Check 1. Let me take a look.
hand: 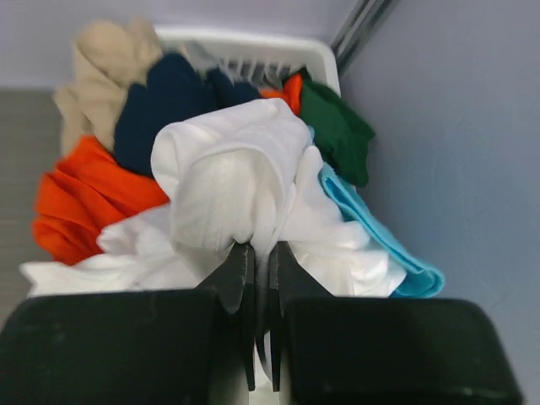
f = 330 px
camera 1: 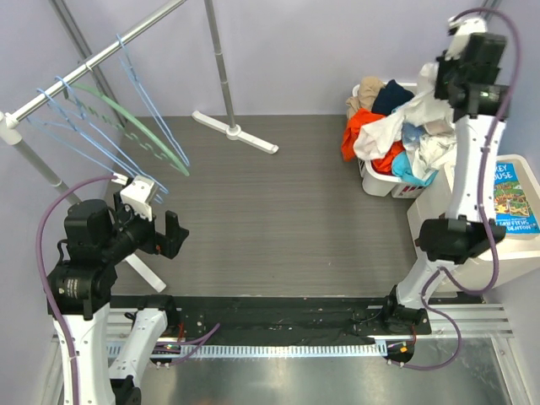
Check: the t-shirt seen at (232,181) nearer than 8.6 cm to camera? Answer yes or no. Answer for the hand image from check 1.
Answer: No.
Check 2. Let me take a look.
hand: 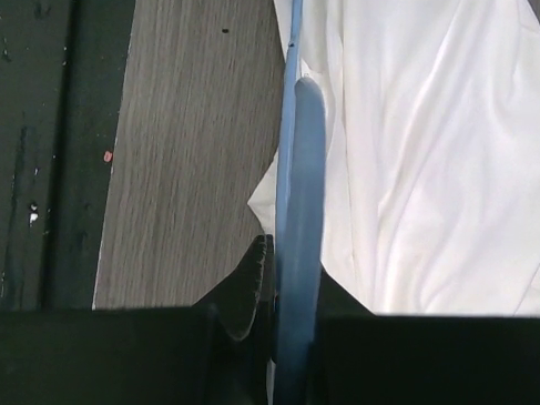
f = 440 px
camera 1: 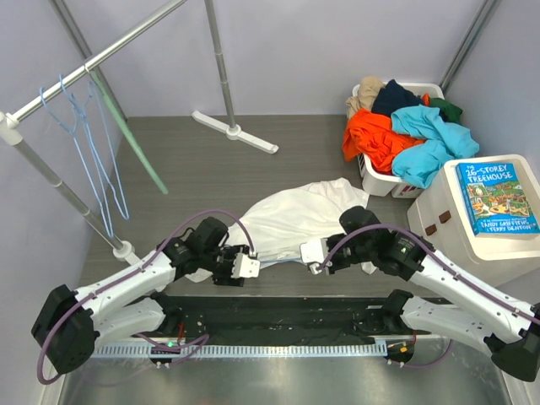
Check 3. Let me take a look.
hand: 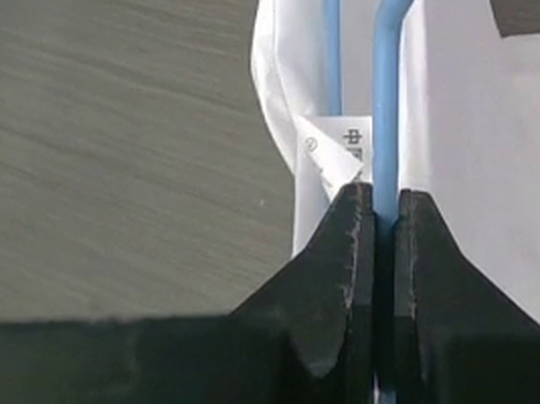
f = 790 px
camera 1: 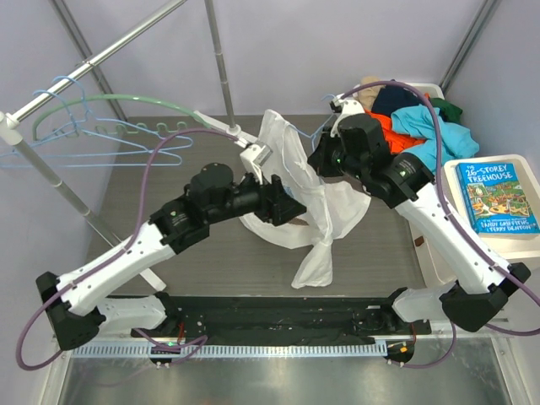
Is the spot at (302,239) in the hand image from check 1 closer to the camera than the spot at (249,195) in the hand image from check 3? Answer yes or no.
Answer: Yes.
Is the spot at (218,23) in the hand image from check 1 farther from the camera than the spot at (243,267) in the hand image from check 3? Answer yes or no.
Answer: No.
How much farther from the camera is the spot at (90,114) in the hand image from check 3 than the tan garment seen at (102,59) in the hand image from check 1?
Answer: 29.7 cm.
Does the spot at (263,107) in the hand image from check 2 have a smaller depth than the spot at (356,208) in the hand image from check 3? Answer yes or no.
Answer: No.
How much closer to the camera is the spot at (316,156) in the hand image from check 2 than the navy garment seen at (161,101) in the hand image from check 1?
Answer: 20.8 cm.
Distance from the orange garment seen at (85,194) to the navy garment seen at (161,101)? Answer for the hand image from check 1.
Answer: About 12.3 cm.
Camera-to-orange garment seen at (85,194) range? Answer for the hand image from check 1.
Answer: About 31.9 cm.
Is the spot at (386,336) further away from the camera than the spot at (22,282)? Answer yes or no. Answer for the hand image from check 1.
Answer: No.
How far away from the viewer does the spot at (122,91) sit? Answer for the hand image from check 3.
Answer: About 58.6 cm.
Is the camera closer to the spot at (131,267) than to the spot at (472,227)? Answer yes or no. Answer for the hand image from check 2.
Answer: Yes.
